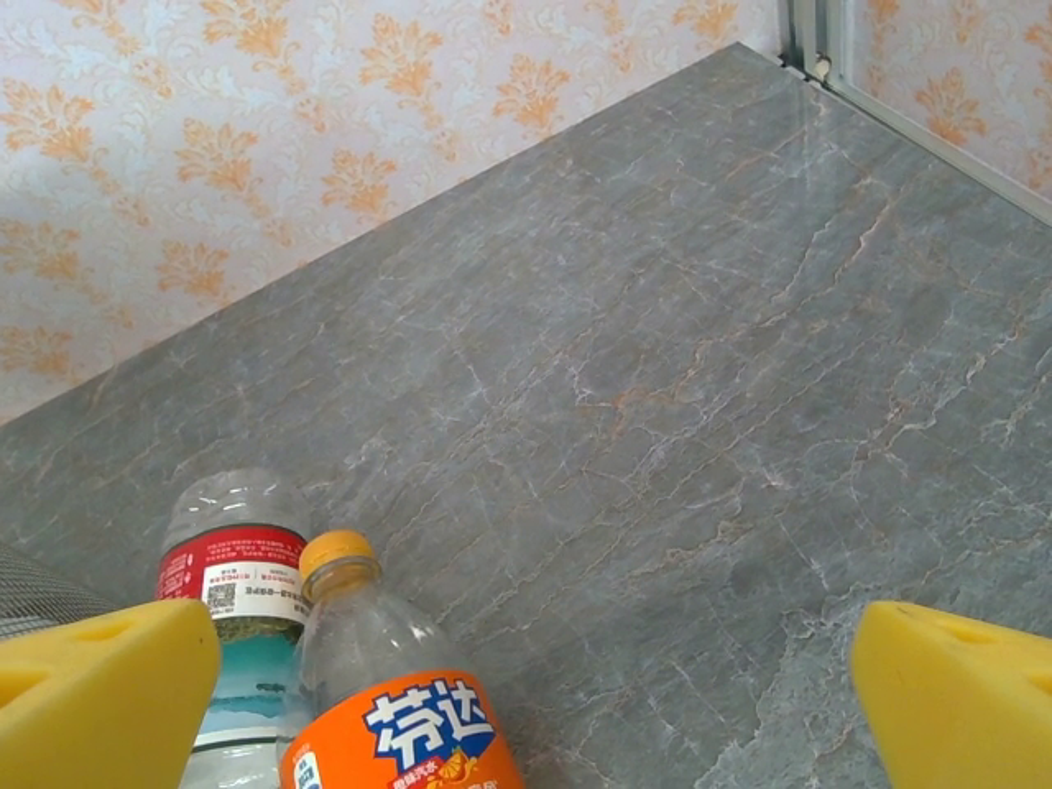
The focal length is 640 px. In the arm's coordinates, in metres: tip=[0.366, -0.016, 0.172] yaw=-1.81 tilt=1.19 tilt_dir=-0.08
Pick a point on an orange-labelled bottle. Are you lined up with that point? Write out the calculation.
Orange-labelled bottle: pixel (403, 737)
Going straight down, the gripper lands: below the picture
Gap right in the picture ≈ -0.077 m
Gap up in the picture ≈ 0.009 m
Picture right, in the arm's axes = (cos(yaw), sin(yaw)) = (cos(-1.81), sin(-1.81)) = (-0.237, -0.972)
Picture up, in the arm's axes = (-sin(yaw), cos(yaw)) = (0.972, -0.237)
Move = gap right × picture right + gap up × picture up = -0.077 × (-0.237, -0.972) + 0.009 × (0.972, -0.237) = (0.027, 0.073) m
Target = tip + move = (0.366, -0.016) + (0.027, 0.073) = (0.393, 0.057) m
Distance to move = √(0.027² + 0.073²) = 0.078 m
Lined up (within 0.02 m)? 0.078 ≥ 0.02, so no
